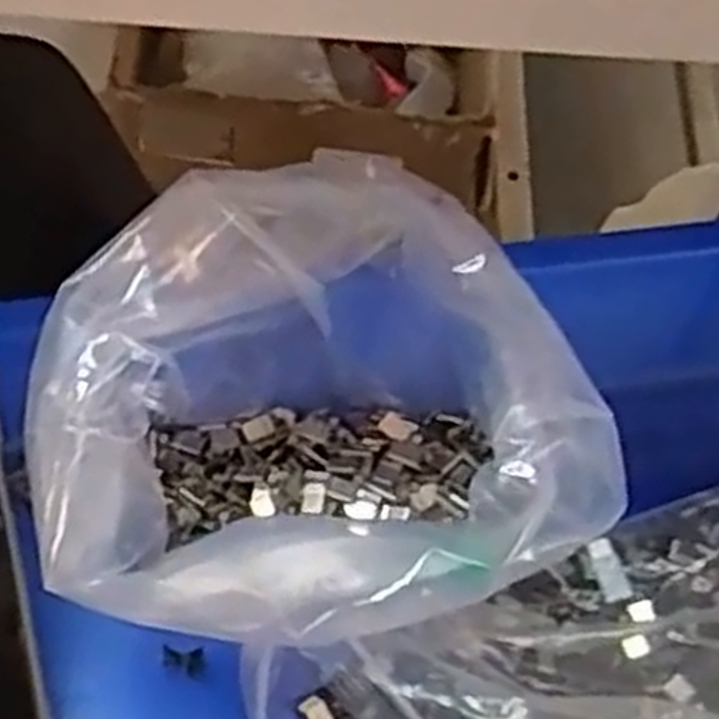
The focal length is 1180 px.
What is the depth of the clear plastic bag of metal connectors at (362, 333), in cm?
34.6
